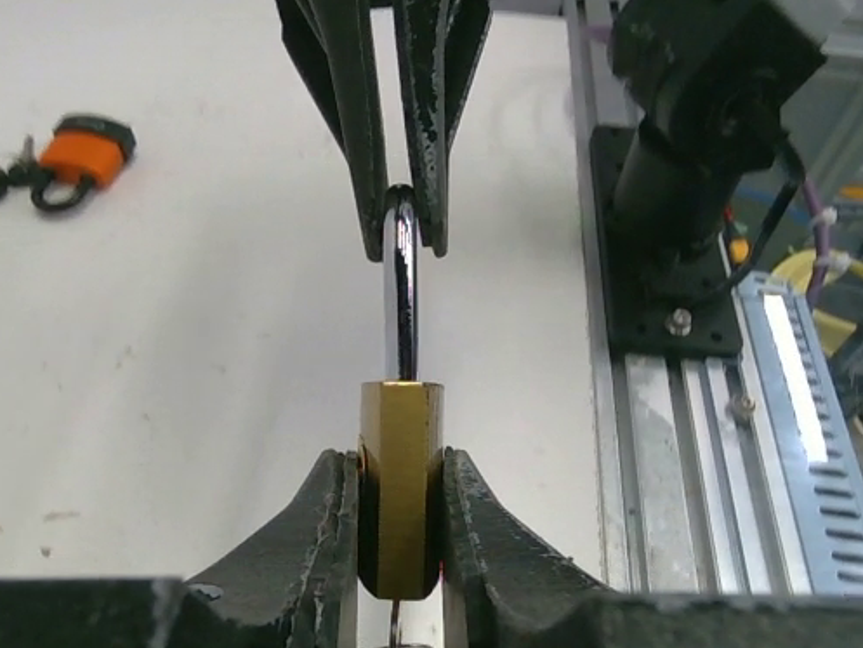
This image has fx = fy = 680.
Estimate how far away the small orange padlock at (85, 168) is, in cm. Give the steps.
Physical size ≈ 4.2 cm
Endpoints: (46, 148), (110, 182)
Apparent size = √((110 − 46)² + (182 − 148)²) = 72 px
Depth = focal length × physical size / apparent size = 680 × 4.2 / 72 = 39.7 cm
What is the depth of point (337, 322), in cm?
35.9
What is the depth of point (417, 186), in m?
0.135
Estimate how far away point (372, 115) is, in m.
0.130
